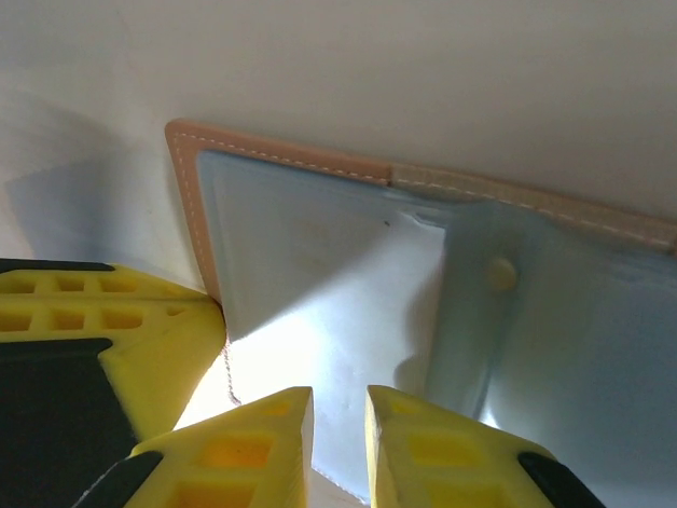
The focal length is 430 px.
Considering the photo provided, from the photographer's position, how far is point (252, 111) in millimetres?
92

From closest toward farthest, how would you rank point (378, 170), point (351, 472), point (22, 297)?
1. point (378, 170)
2. point (22, 297)
3. point (351, 472)

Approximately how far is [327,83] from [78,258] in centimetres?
15.4

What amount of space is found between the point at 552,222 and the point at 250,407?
0.061 meters

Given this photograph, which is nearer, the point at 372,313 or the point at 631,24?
the point at 631,24

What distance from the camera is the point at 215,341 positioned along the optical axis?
0.128m

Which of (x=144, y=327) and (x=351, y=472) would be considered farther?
(x=351, y=472)

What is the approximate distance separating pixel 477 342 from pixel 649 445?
0.032m

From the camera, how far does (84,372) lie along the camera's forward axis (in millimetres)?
92

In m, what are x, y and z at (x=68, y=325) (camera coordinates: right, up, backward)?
(-0.069, -0.018, -0.106)

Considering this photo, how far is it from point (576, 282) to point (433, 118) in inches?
1.39

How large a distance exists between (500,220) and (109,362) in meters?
0.087

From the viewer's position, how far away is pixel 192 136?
4.08 inches

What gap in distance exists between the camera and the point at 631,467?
0.076 metres

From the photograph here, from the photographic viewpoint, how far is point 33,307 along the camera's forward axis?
10.3 cm

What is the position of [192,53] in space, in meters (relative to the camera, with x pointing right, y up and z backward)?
(-0.033, 0.045, -0.094)

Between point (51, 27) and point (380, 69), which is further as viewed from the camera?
point (51, 27)

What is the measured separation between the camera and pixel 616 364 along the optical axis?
0.069 meters

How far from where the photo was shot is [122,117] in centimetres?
11.8

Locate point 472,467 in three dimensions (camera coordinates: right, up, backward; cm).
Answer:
(1.9, -3.1, -6.1)

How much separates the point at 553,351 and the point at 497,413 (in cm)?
2.2

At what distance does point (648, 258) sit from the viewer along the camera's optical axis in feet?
0.201

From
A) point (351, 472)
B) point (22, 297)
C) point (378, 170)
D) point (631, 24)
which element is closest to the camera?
point (631, 24)
